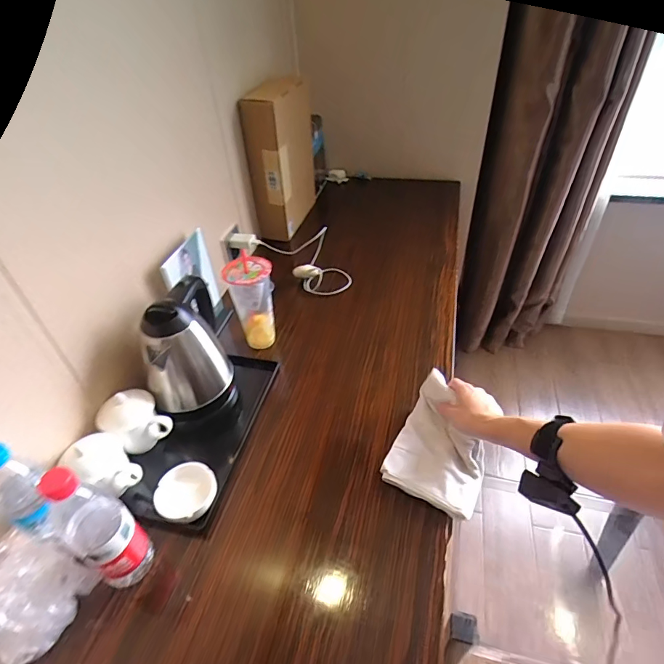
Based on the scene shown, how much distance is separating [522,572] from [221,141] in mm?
1461

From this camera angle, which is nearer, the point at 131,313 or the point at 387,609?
the point at 387,609

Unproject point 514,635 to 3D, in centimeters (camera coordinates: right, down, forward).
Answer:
(48.8, 81.1, 113.5)

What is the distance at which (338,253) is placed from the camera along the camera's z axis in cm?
139.5

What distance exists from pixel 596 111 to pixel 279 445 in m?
1.401

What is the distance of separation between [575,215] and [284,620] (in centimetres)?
164.2

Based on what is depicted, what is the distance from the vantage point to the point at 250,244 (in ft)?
3.342

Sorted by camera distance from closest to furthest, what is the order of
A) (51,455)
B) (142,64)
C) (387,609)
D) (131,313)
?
(387,609) → (51,455) → (131,313) → (142,64)

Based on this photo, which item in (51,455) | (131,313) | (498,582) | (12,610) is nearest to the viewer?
(12,610)

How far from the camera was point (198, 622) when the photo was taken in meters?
0.520

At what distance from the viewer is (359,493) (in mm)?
654

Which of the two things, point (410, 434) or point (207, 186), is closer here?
point (410, 434)

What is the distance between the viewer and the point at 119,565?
52.0 cm

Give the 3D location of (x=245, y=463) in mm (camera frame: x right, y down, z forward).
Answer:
(-144, 219, 711)

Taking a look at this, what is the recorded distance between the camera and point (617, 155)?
1.468 meters

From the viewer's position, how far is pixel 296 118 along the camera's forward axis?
3.631 feet

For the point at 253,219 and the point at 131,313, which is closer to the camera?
the point at 131,313

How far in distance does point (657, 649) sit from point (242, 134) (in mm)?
1657

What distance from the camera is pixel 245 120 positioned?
99.2 centimetres

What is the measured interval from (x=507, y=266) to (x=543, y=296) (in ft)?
1.072

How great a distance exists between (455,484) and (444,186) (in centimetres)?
111.8

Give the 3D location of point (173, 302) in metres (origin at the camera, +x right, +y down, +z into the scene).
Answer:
(-0.247, -0.046, 0.664)

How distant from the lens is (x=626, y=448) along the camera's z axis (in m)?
0.400
